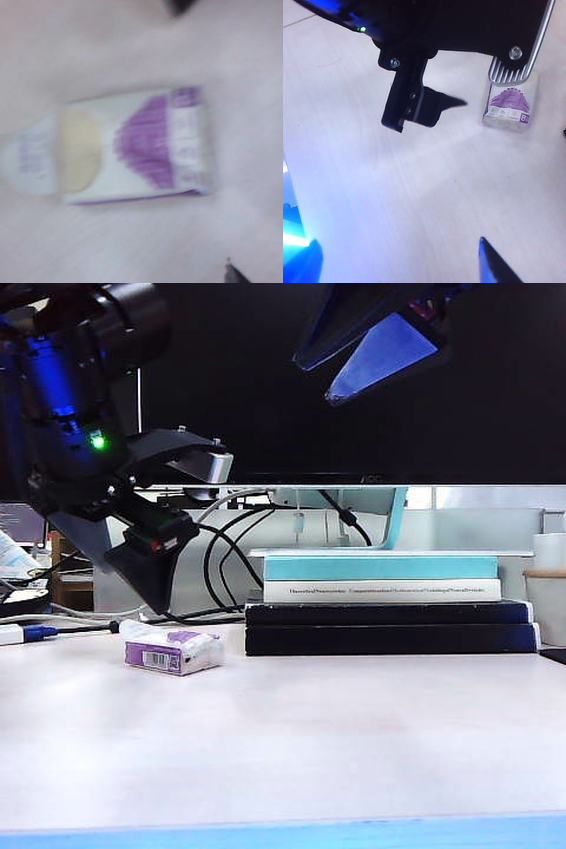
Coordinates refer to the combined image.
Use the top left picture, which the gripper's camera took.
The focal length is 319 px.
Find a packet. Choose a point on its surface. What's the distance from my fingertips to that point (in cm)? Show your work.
Where the fingertips would meet: at (100, 275), depth ~ 9.5 cm
Packet: at (112, 149), depth ~ 15.3 cm
Ahead = object depth - fingertip depth = 15.3 - 9.5 = 5.8 cm
Right of the fingertips ~ 0.0 cm
Down from the fingertips ~ -3.6 cm
Total distance = sqrt(ahead**2 + right**2 + down**2) = sqrt(5.8**2 + 0.0**2 + (-3.6)**2) = 6.8 cm
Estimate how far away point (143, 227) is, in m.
0.174
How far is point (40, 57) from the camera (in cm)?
20.8
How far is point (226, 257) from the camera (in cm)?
15.7
